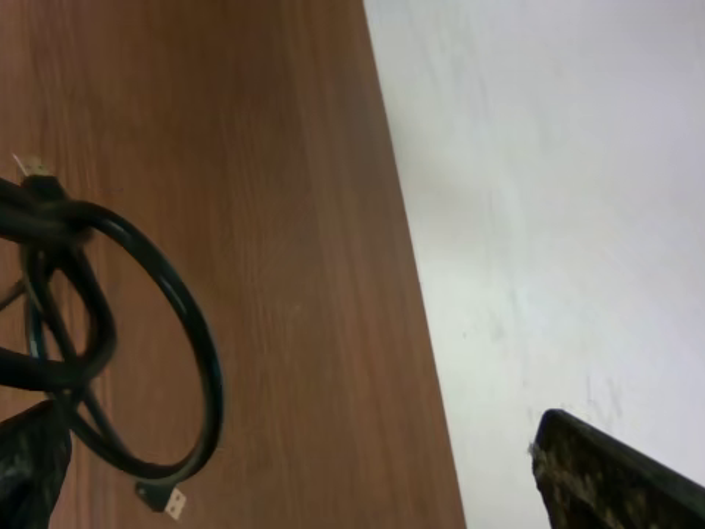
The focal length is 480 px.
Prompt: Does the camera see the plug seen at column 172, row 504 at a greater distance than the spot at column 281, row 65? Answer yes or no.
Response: No

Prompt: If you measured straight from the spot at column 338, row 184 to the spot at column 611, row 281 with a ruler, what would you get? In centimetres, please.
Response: Close to 30.2cm.

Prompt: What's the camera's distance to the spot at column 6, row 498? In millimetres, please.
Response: The camera is 71mm from the spot at column 6, row 498.

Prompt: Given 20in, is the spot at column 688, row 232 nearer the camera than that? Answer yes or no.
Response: Yes

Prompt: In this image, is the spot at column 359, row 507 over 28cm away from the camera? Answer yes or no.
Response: Yes

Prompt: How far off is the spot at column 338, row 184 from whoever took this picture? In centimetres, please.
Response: The camera is 57.7cm from the spot at column 338, row 184.

